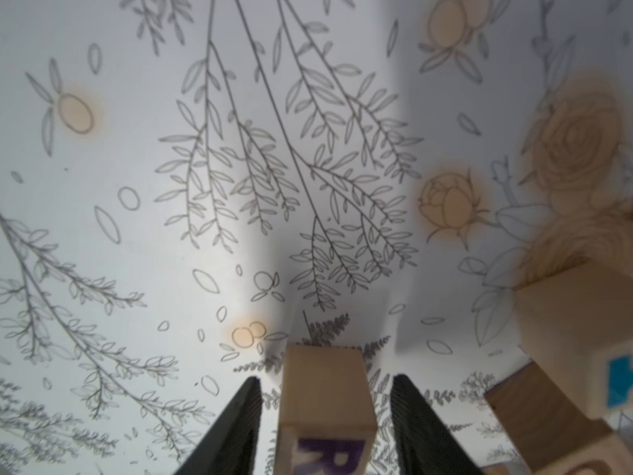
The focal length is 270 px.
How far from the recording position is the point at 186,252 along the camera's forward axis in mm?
86

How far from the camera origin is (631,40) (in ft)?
0.23

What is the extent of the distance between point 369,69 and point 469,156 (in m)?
0.04

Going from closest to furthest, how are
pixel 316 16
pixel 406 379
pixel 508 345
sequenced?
pixel 316 16, pixel 406 379, pixel 508 345

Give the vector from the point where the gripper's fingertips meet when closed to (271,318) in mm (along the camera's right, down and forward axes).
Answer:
(-19, -22, 2)

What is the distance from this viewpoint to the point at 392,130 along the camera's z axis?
0.07 meters

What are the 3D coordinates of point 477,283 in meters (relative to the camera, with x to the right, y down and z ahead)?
(0.058, 0.015, 0.095)

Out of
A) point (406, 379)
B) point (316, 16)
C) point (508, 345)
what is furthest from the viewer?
point (508, 345)

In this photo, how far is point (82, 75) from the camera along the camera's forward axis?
0.07 m

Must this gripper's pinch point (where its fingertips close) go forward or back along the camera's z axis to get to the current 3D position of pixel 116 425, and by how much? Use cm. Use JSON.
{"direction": "forward", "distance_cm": 1.9}

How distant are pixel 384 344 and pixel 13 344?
13.4 centimetres

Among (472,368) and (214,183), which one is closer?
(214,183)

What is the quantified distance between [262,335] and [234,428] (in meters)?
0.03

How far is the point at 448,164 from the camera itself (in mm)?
79

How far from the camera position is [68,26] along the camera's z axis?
6.4 centimetres

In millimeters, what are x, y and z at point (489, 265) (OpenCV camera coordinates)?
(61, 9, 92)

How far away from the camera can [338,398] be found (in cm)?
8.3

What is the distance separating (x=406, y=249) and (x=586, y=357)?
0.178 feet

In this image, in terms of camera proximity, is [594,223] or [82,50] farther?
[594,223]

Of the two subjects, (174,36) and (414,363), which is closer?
(174,36)

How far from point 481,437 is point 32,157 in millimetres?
200

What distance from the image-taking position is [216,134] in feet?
0.24

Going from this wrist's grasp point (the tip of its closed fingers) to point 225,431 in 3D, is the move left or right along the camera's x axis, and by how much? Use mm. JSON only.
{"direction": "left", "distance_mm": 28}

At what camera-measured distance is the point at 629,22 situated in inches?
2.63

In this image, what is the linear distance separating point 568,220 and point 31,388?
203mm

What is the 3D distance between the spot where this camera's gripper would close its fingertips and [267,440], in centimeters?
5.2

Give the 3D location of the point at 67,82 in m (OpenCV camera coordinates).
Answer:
(-0.062, -0.036, 0.068)
